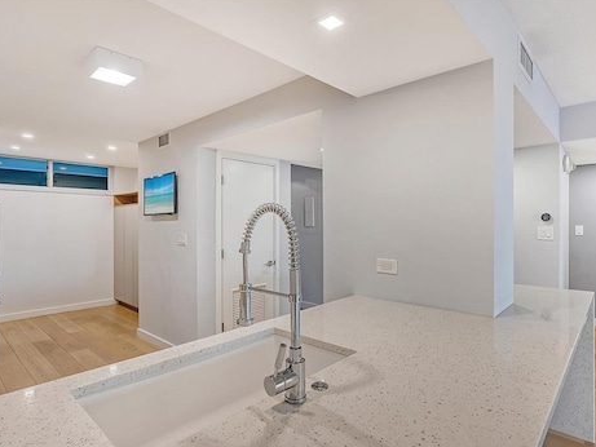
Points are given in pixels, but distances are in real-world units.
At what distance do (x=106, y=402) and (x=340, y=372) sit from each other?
0.70 meters

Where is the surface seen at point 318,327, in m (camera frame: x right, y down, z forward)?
(0.09, 0.46, 1.58)

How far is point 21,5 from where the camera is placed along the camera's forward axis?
164 centimetres

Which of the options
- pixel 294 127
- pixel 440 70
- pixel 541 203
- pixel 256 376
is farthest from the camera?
pixel 541 203

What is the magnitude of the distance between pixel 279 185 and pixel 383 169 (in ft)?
7.53

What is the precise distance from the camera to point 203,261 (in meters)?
3.56

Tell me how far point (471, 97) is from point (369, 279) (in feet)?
3.75

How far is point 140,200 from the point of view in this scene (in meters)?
4.31

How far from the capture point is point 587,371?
2.10m

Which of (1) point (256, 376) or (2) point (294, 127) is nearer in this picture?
(1) point (256, 376)

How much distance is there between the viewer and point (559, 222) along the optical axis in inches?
130

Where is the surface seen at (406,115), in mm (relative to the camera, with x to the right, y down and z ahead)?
(614, -609, 1989)

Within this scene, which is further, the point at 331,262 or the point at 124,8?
the point at 331,262

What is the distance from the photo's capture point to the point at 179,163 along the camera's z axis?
374 centimetres

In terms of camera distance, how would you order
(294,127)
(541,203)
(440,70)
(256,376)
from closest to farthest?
(256,376) < (440,70) < (294,127) < (541,203)

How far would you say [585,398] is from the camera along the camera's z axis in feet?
6.96

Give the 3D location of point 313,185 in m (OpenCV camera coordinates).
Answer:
(0.24, -0.57, 5.31)

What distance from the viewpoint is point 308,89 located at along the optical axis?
249 centimetres

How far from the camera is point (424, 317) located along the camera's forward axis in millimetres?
1727

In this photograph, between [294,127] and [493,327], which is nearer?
[493,327]

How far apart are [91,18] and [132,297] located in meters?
4.72

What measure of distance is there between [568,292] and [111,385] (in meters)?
2.58

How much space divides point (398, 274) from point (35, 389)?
5.48 ft
